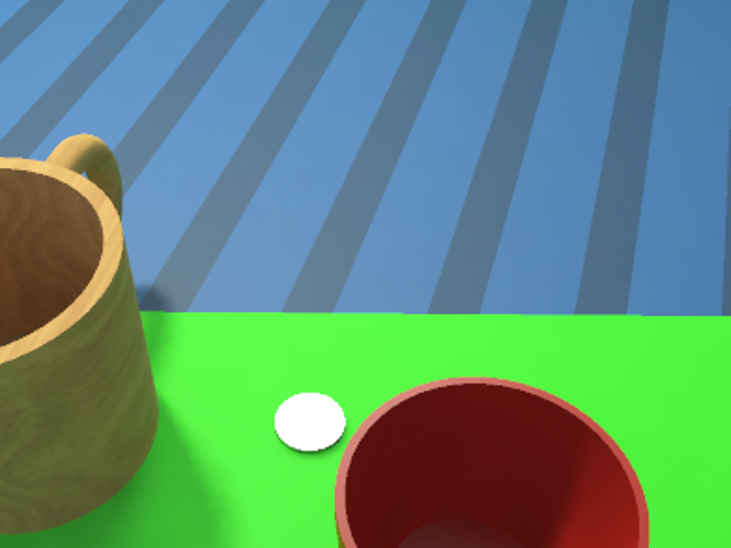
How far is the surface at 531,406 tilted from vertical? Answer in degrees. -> 2°.
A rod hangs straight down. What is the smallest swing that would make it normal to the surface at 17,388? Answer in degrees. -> 89°.
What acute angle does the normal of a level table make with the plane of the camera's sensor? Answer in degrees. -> 45°.
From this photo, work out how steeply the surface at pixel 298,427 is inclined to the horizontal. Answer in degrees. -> 0°.
